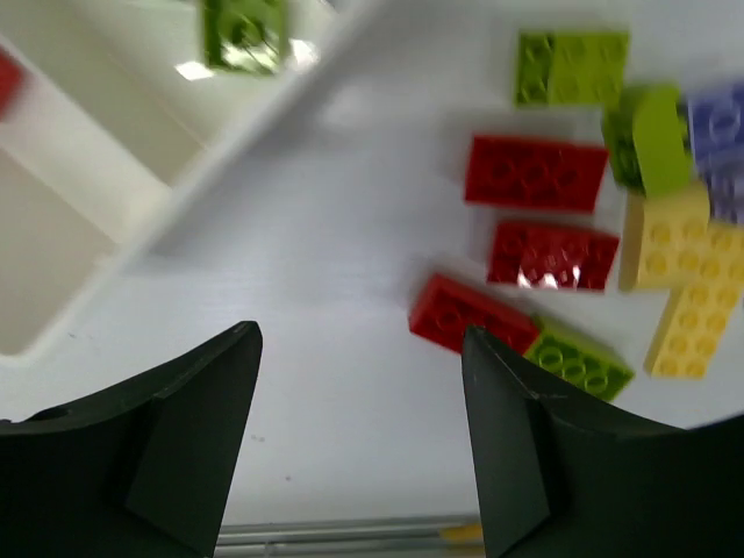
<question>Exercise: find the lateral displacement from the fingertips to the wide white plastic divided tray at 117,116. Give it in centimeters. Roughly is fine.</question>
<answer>9 centimeters to the left.</answer>
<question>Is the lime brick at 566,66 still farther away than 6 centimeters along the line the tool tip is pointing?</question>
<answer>Yes.</answer>
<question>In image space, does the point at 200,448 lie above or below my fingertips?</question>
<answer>Below.</answer>
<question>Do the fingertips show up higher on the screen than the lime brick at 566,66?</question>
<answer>No.</answer>
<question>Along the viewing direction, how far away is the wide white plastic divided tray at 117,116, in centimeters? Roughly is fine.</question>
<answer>17 centimeters.</answer>
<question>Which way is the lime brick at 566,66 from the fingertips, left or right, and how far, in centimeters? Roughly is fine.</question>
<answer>9 centimeters to the right.</answer>
